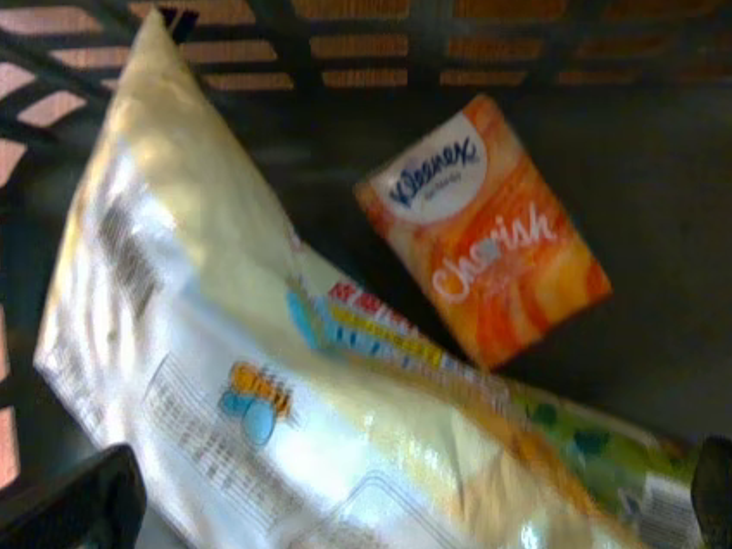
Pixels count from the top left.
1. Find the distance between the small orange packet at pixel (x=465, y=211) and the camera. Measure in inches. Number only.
7.0
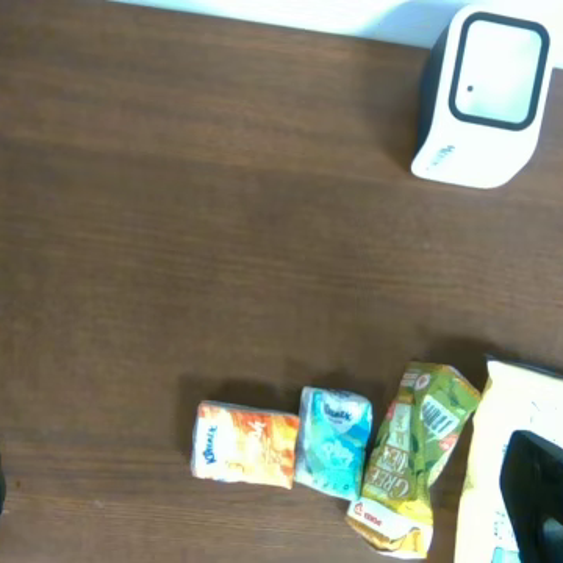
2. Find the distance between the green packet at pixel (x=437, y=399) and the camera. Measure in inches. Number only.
14.1
